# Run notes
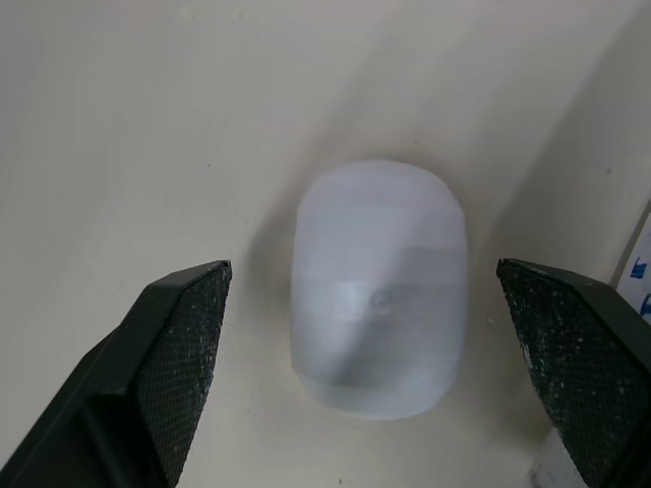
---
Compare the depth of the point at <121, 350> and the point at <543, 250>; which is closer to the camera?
point at <121, 350>

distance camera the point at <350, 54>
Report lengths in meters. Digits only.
0.119

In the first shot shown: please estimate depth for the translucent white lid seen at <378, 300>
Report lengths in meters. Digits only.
0.086

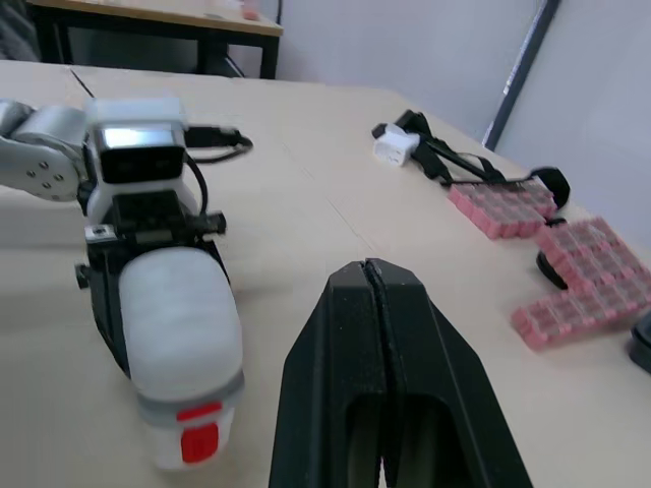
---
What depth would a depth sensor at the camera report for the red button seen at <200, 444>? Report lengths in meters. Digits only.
0.176

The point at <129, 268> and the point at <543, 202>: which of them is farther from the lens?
point at <543, 202>

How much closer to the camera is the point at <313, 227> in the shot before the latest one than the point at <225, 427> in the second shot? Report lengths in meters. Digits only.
0.084

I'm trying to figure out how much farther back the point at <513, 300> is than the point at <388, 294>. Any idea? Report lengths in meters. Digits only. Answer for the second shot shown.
0.306

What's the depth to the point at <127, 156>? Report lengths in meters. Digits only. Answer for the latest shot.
0.205

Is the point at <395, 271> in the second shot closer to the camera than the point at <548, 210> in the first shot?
yes

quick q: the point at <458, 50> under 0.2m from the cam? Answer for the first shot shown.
yes

